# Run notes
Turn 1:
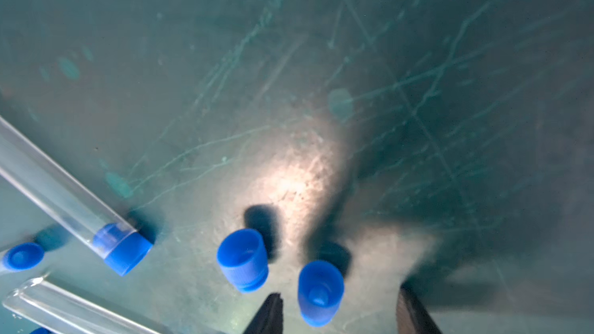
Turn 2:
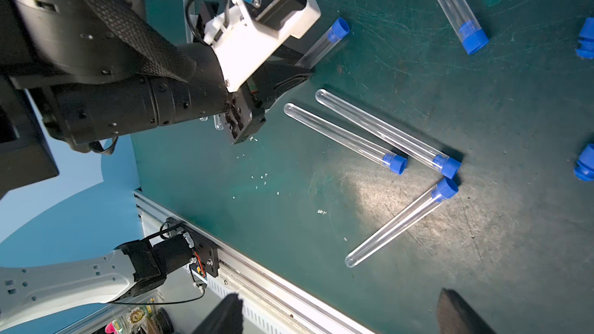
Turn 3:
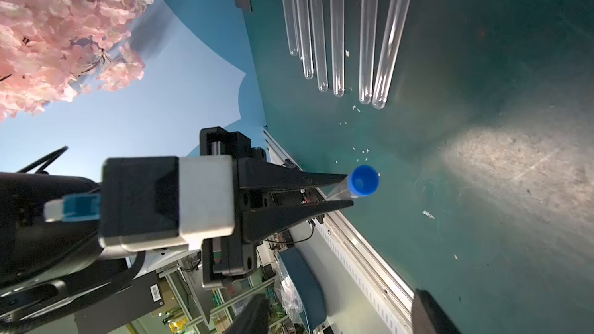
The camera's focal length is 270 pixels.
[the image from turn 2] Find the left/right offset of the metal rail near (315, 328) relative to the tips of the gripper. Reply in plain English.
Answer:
30 millimeters left.
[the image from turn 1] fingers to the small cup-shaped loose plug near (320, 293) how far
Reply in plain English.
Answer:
approx 13 millimeters
